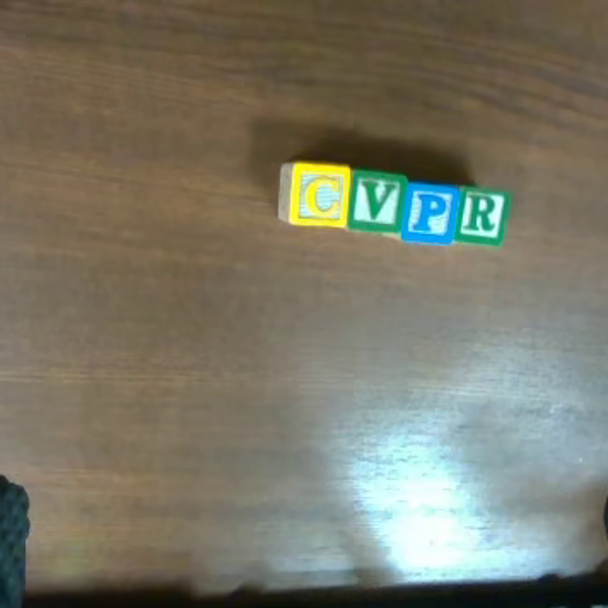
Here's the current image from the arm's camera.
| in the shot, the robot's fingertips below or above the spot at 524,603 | Above. |
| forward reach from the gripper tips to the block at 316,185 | 0.202 metres. |
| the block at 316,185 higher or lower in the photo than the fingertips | Higher. |
